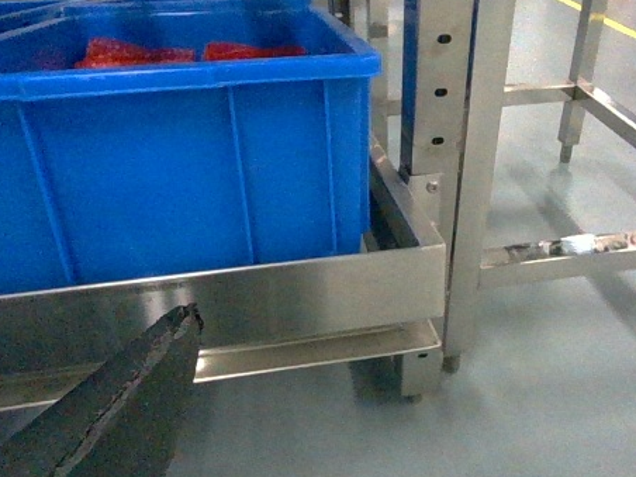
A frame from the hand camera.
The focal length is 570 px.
How much does the wrist need to advance for the fingertips to be even with the blue bin seen at <61, 175>? No need to be exact.
Answer: around 265 millimetres
Sideways adjustment for the blue bin seen at <61, 175>? No need to be exact.
Answer: left: 229 millimetres
